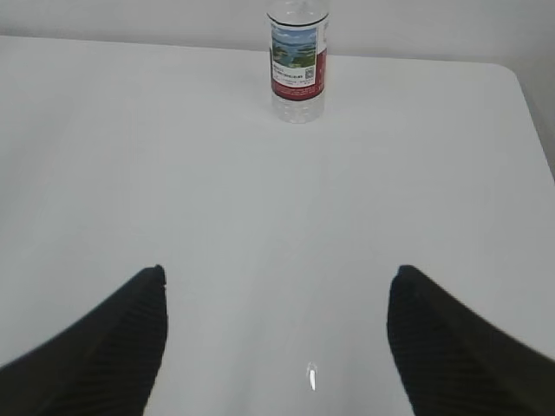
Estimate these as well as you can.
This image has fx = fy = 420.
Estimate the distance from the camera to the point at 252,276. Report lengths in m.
0.374
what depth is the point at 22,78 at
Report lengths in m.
0.576
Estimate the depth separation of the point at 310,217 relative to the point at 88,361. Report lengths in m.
0.338
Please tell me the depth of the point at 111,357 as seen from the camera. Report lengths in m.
0.085
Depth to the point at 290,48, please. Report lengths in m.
0.431
